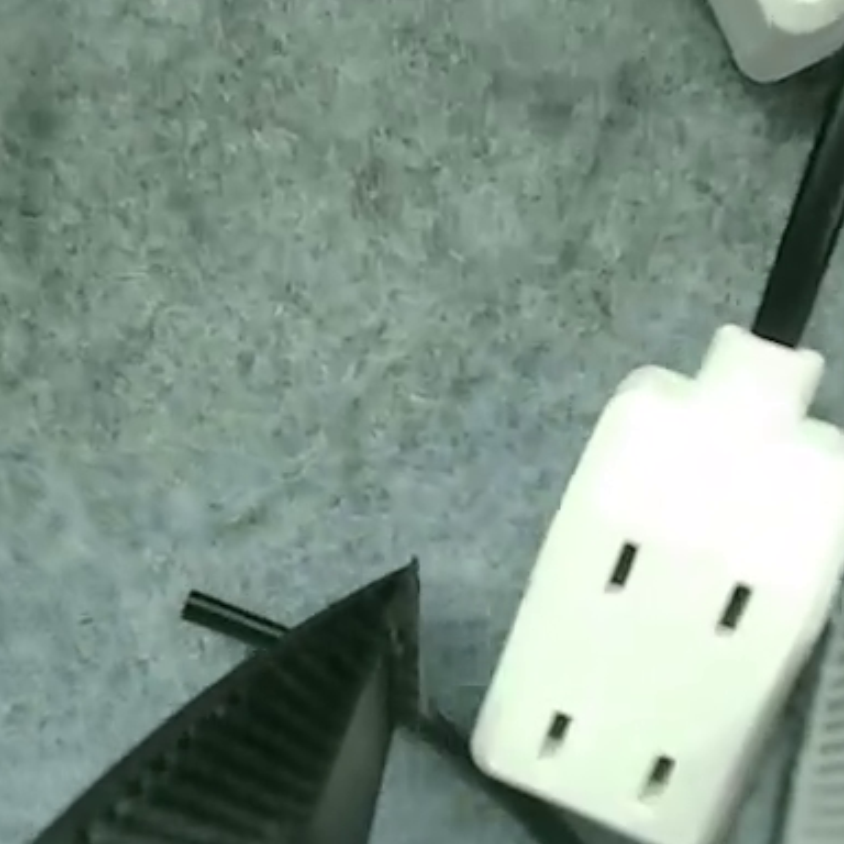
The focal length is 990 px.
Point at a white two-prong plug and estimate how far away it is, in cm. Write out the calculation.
Pixel: (702, 537)
Edges: (581, 813), (788, 347)
Size in pixels = sqrt((788 - 581)**2 + (813 - 347)**2) = 510 px
True size ~ 5.5 cm
Depth = focal length * true size / size in pixels = 990 * 5.5 / 510 = 10.7 cm
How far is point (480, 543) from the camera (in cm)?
12.9
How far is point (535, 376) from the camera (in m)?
0.12
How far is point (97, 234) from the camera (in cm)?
13.5
